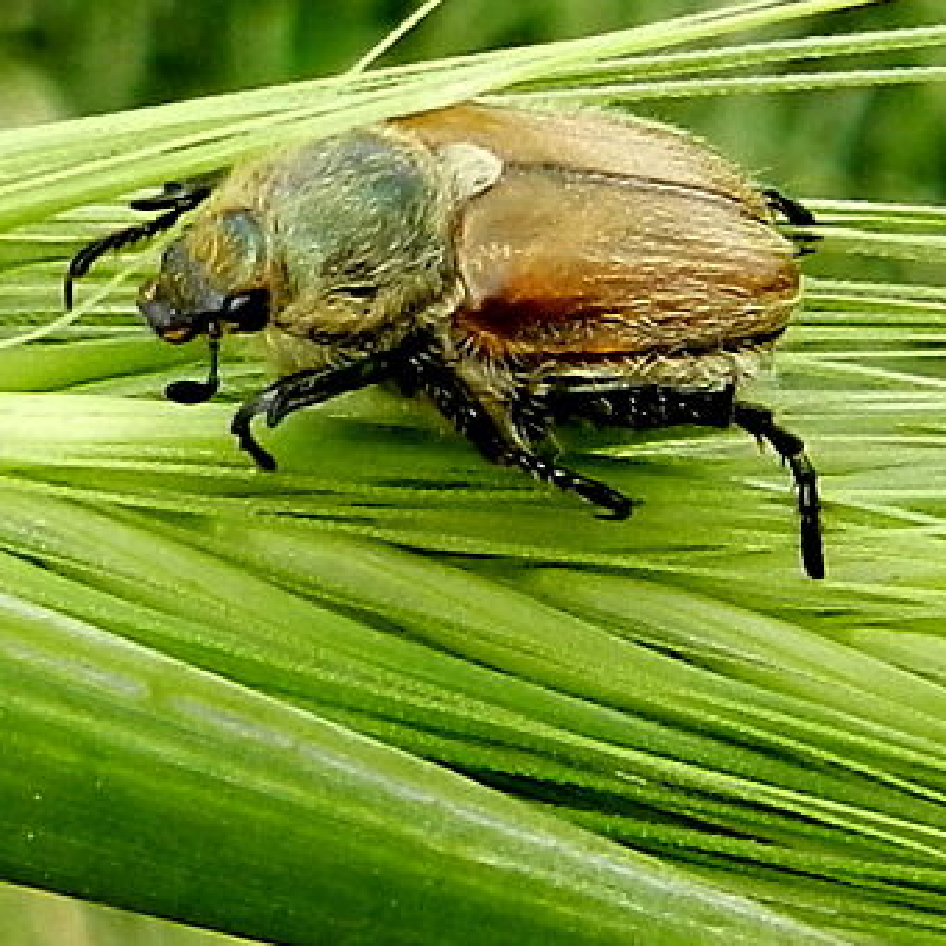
Do you know how wide the beetle at (493, 282) is? Roughly is fine. Answer in a sentence.
I'd say 6 mm.

Measure longest side of the beetle at (493, 282). Roughly is fine. Answer in a sentence.
It comes to about 12 mm.

Let me know the depth of the beetle at (493, 282). Roughly is fine. Answer in a sentence.
The camera is 64 mm from the beetle at (493, 282).

